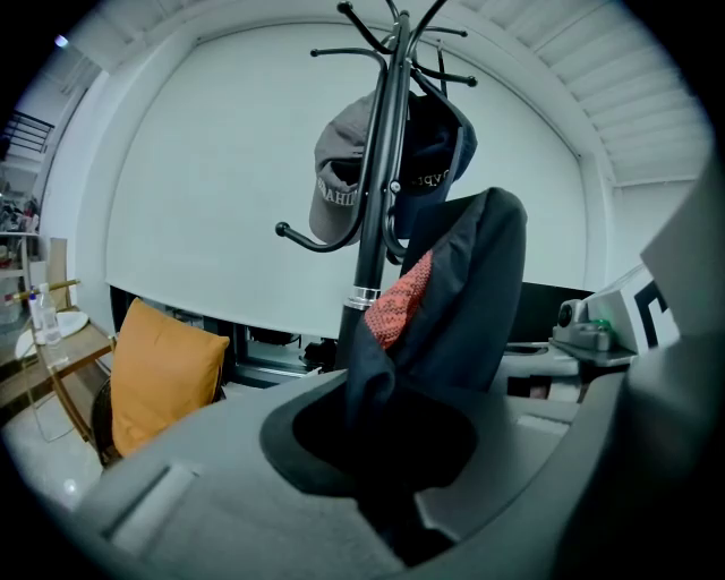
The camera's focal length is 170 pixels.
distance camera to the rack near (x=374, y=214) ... 6.8 inches
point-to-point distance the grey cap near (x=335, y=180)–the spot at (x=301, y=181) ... 15.8 inches
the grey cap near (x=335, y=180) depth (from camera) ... 7.9 inches
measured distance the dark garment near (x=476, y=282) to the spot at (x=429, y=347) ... 1.9 inches
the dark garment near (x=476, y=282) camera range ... 3.6 inches
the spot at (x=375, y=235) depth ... 7.0 inches
